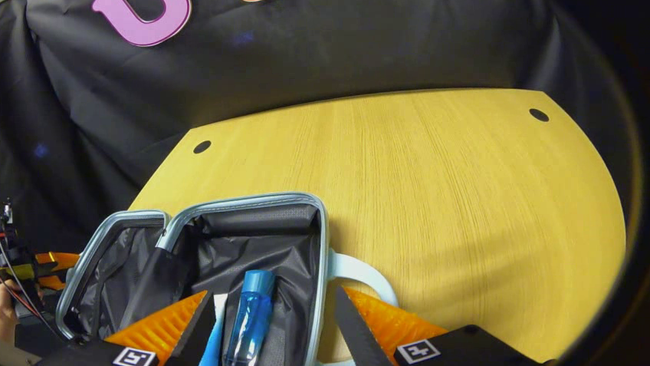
Locate a yellow wooden table with one point. [471, 214]
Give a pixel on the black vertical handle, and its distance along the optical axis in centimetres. No black vertical handle in view.
Checking: how far is the suitcase at [209, 275] from my camera right now? [centimetres] 29.5
Which of these two is further from the camera: the surface at [241, 206], the surface at [87, 209]? surface at [87, 209]
Check whether the camera can see a blue bottle. Yep.
